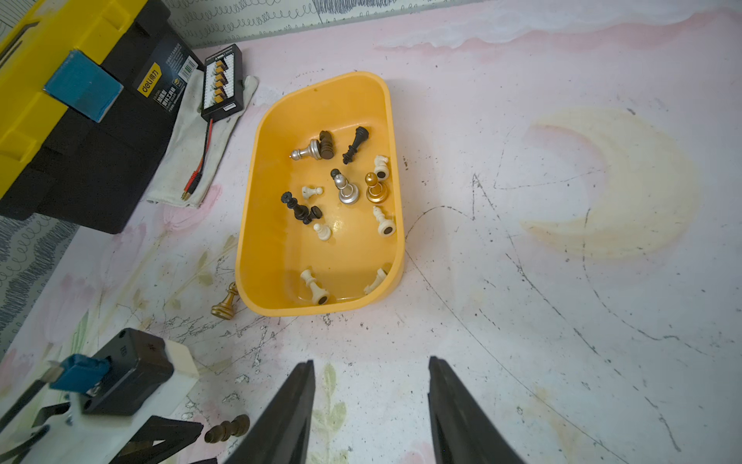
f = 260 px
If a tool sweeps the gold pawn seen at (222, 310) rightward in the camera image, does the gold pawn seen at (222, 310) get closer to the toppled silver pawn seen at (349, 194)? Answer: Yes.
Nudge the gold pawn seen at (222, 310) a little leftward in the picture: are the toppled silver pawn seen at (349, 194) and the gold pawn seen at (222, 310) then closer together or further apart? Answer: Further apart.
Scanning this photo from top to bottom, which of the small white pawn seen at (320, 294) or the toppled silver pawn seen at (349, 194) do you reach last? Answer: The small white pawn.
Suppose a hand presses on the camera-view left side of the small white pawn seen at (320, 294) and shoves it sideways; will the small white pawn seen at (320, 294) go away from the gripper or toward the gripper? Answer: Toward the gripper.
